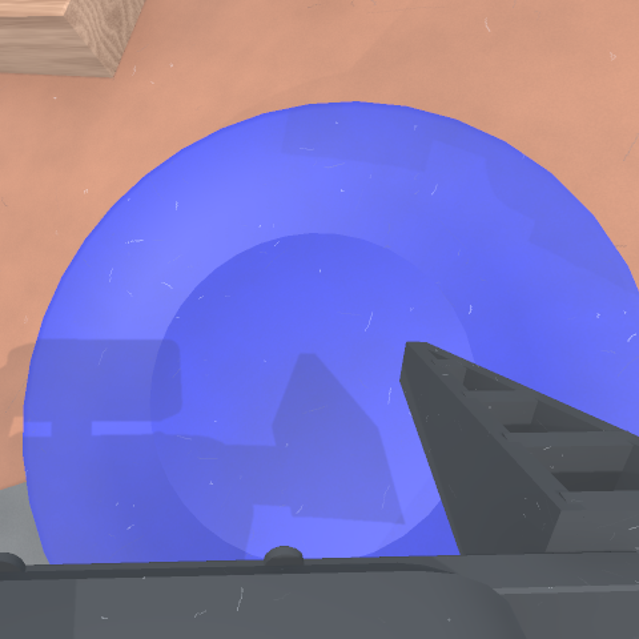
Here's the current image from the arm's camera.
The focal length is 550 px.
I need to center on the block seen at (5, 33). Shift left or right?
Left, as far as I can tell.
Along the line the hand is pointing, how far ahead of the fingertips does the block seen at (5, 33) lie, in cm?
Still 22 centimeters.
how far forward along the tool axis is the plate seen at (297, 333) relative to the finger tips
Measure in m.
Still 0.07 meters.
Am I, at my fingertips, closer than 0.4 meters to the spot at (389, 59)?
yes
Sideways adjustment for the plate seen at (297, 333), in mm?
About 38 millimeters right, I think.
